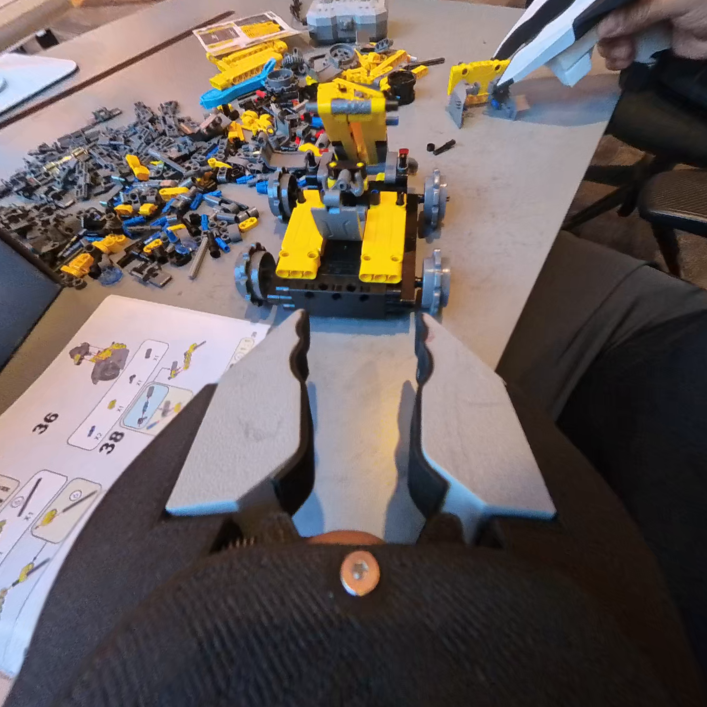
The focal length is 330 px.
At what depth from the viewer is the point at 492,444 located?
74 mm

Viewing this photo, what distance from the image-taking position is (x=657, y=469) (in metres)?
0.162

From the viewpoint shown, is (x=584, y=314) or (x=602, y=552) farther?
(x=584, y=314)

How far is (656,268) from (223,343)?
0.423 m

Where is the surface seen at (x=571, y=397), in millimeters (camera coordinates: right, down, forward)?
(170, 34, 248)

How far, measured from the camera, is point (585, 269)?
0.320 meters

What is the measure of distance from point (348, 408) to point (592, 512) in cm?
13.2

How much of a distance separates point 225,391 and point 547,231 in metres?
0.253

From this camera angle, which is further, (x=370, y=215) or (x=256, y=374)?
(x=370, y=215)

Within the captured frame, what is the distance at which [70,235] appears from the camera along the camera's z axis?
26.7 cm

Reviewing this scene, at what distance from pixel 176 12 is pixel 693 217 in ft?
2.606

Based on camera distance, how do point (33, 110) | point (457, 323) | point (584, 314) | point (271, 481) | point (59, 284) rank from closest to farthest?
point (271, 481)
point (457, 323)
point (59, 284)
point (584, 314)
point (33, 110)

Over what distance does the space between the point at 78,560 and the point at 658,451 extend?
0.763ft

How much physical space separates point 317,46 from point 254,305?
43.4 centimetres

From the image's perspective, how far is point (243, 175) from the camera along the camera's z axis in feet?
0.960

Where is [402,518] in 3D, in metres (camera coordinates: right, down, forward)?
(0.024, 0.077, 0.155)

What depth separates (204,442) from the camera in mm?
77

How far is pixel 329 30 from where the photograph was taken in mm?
411

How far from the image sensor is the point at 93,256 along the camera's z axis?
25.4 cm

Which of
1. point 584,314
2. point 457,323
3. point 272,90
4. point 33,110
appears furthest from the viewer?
point 33,110

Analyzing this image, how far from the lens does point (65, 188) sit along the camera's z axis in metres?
0.308

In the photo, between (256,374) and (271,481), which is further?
(256,374)

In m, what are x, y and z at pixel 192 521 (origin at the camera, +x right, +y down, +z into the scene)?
(-0.030, 0.031, 0.062)
